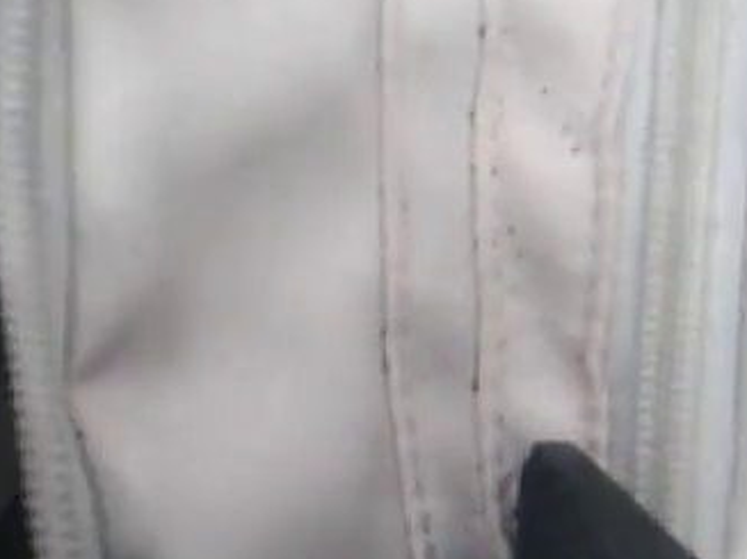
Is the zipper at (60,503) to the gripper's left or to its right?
From what I can see, left.
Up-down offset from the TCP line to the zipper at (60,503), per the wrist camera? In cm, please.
Shift 1.4 cm up to line up.
